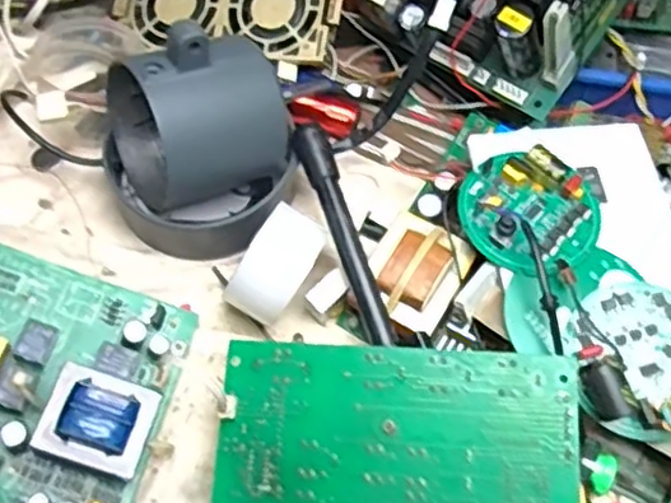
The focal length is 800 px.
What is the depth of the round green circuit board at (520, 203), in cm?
41.4
